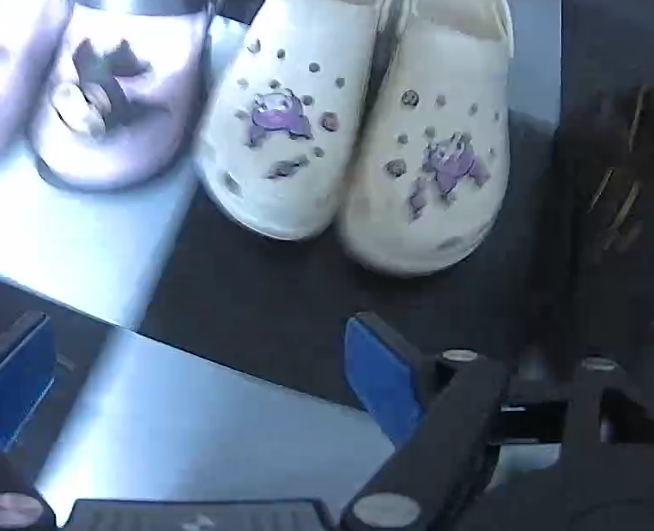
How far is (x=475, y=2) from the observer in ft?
1.51

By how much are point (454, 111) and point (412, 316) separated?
0.470 ft

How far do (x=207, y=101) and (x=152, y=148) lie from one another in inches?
2.65

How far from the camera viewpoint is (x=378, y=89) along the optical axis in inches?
18.84

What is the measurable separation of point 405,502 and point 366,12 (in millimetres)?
406

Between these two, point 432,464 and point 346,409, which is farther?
point 346,409

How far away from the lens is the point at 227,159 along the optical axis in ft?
1.34

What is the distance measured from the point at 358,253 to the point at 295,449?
0.442ft

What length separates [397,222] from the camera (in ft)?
1.35

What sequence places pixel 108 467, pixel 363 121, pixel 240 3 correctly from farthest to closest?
pixel 240 3 > pixel 363 121 > pixel 108 467

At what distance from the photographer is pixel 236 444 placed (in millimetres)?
402

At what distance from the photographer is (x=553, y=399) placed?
94mm

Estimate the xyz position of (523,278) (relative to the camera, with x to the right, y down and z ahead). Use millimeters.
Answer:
(151, 12, 477)

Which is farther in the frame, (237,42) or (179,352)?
(237,42)

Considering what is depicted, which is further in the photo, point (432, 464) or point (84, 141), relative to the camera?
point (84, 141)

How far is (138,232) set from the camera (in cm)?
43.8

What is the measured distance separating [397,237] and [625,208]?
0.549ft

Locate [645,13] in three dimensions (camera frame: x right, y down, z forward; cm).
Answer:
(37.0, -26.1, 61.5)

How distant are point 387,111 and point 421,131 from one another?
0.089 ft

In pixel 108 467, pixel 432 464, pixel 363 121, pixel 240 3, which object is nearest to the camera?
pixel 432 464

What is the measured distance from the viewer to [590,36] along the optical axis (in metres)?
0.58

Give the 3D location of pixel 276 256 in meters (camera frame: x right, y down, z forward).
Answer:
(-0.035, -0.006, 0.450)

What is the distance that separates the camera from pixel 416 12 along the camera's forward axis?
421mm
